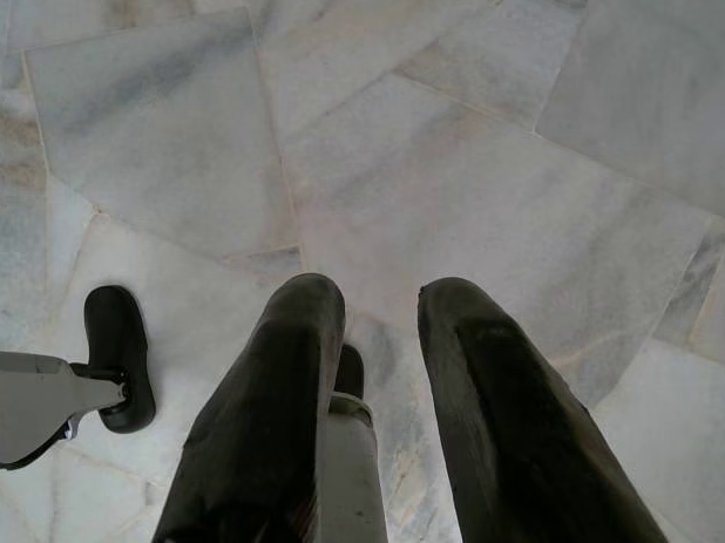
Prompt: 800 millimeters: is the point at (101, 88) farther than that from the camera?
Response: No

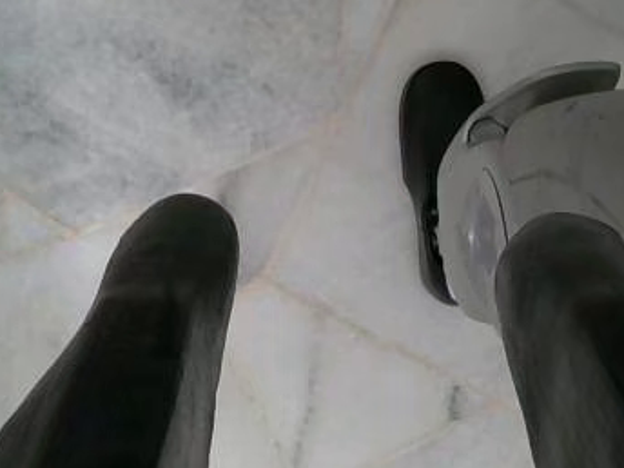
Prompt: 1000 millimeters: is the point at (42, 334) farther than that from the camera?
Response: No

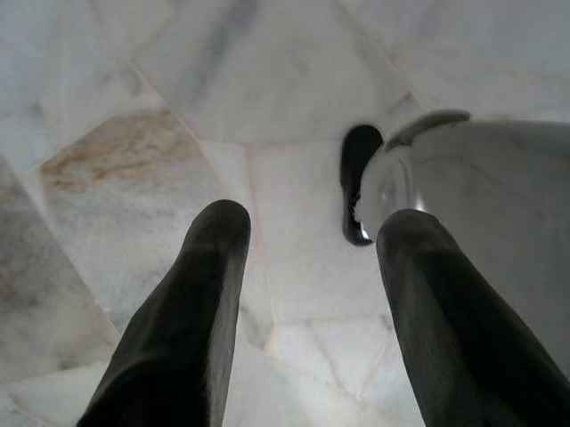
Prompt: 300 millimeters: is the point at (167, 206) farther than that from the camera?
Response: Yes

